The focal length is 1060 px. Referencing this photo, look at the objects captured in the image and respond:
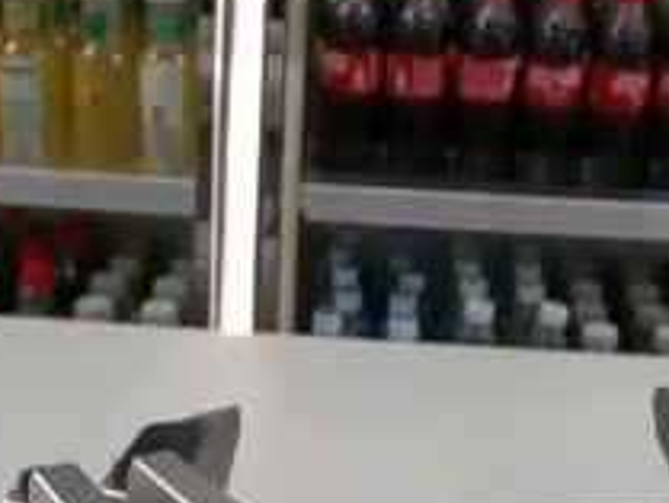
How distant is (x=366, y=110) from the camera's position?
1098 mm

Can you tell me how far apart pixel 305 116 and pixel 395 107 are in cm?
9.3

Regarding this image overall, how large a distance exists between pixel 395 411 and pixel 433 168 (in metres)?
0.631

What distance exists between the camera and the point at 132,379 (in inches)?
21.03

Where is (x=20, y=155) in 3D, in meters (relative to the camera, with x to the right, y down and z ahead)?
(-0.323, -0.101, 1.127)

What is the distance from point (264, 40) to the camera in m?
0.957

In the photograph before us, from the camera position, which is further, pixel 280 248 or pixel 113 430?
pixel 280 248

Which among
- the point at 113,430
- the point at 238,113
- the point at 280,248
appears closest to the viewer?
the point at 113,430

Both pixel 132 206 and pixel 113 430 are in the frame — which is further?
pixel 132 206

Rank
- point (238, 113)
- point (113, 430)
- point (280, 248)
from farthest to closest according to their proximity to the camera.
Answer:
point (280, 248) > point (238, 113) > point (113, 430)

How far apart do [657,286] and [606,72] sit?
0.344 metres

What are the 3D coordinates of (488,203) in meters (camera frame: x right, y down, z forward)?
(0.161, -0.050, 1.094)

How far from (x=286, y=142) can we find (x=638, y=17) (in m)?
0.380

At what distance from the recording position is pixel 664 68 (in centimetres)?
106.6

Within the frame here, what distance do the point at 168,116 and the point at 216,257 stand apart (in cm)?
17.8

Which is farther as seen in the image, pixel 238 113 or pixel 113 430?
pixel 238 113

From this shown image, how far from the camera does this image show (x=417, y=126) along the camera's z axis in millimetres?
1101

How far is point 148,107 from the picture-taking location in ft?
3.606

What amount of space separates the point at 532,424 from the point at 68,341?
0.242m

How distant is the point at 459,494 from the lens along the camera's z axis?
0.454 metres

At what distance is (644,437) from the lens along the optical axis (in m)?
0.503

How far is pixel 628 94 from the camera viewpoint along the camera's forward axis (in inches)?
42.12

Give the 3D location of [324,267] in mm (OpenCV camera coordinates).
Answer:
(-9, 18, 1323)
